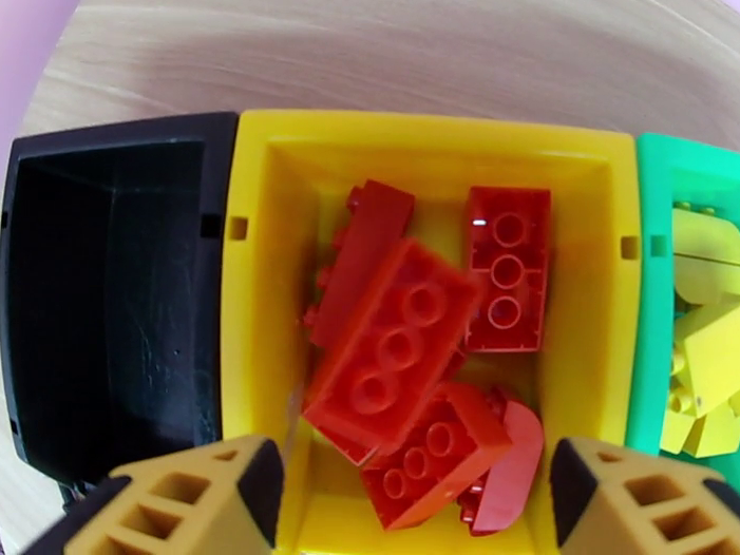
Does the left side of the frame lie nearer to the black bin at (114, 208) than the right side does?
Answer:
Yes
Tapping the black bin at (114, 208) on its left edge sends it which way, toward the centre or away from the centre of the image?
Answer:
Toward the centre
